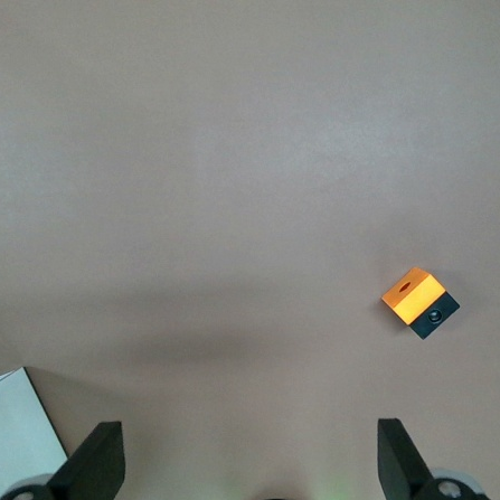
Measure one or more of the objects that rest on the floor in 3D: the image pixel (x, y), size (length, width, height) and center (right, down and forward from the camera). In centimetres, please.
1. orange and black block: [418, 299], [7.4, 7.1, 7.5], [24.3, 7.0, 61.7] cm

